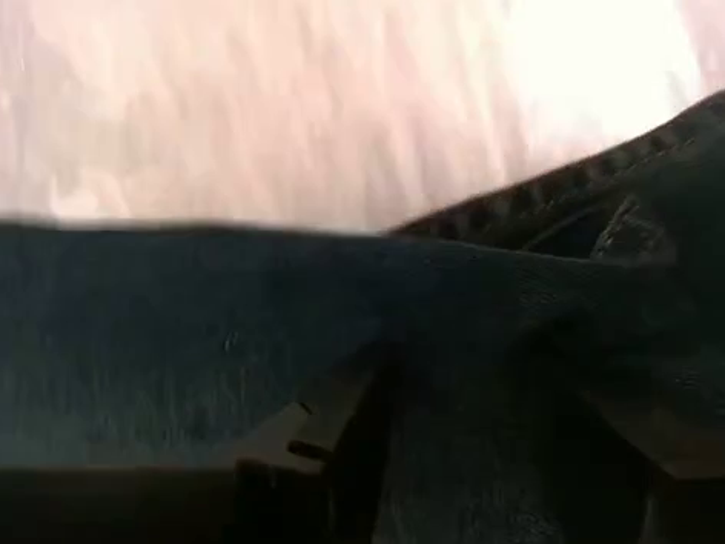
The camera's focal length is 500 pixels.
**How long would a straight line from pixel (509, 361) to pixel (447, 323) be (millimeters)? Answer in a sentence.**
Pixel (509, 361) and pixel (447, 323) are 17 mm apart.

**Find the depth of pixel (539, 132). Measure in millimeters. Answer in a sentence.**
In this image, the depth of pixel (539, 132) is roughly 151 mm.

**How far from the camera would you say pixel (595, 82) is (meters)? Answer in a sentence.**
Relative to the camera, pixel (595, 82) sits at a depth of 0.144 m.

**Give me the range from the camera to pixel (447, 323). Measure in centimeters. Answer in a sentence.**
From the lens, pixel (447, 323) is about 11.8 cm away.

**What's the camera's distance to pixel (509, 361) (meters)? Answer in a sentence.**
Pixel (509, 361) appears at a camera distance of 0.115 m.

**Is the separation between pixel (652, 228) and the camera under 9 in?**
Yep.

